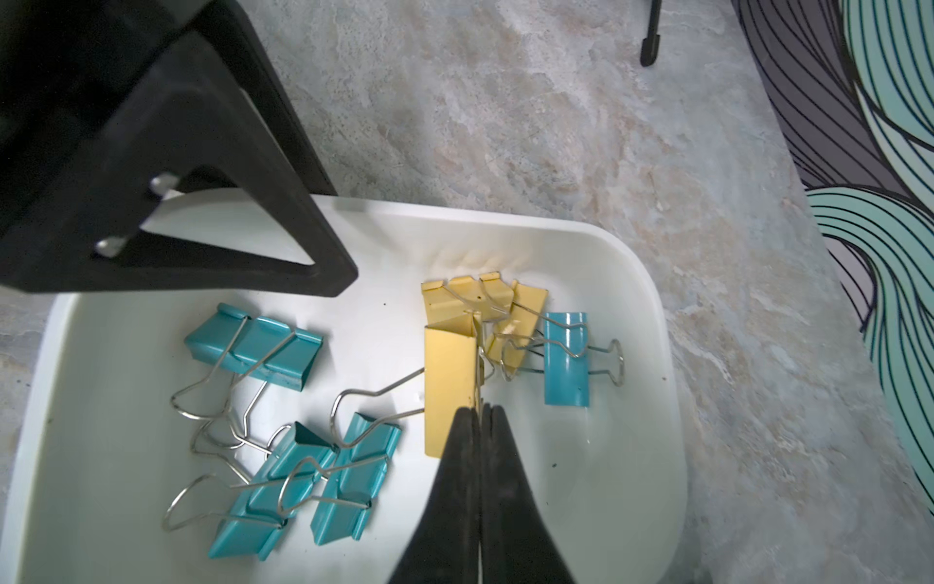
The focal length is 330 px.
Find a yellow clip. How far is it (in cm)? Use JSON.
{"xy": [452, 388], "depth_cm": 12.9}
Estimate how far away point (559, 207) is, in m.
0.25
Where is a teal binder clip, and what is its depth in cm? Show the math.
Location: (287, 368)
Opposite edges: (198, 327), (311, 365)
Span in the image = √((311 - 198)² + (365 - 327)²) = 119 px
Real span ≈ 5.4 cm
Distance = focal length × real span / span in the image = 330 × 5.4 / 119 = 15.0 cm
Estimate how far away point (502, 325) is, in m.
0.19
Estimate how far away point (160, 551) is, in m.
0.13
